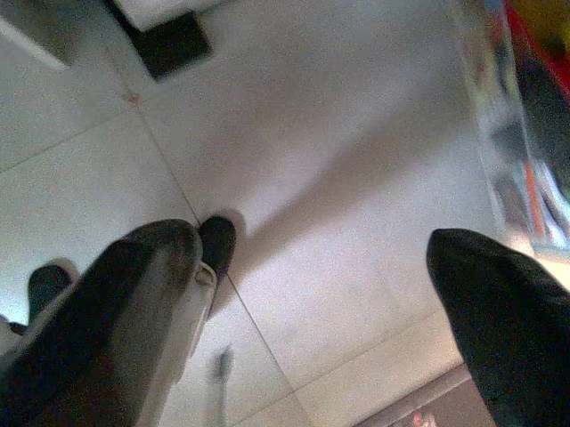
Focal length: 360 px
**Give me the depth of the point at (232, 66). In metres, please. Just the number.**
0.629

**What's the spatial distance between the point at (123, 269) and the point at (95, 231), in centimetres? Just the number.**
62.5

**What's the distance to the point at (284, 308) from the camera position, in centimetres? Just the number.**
66.9

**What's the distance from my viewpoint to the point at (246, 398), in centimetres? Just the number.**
67.2

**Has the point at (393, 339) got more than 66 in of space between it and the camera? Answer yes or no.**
no

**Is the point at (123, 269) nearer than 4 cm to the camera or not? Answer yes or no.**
no

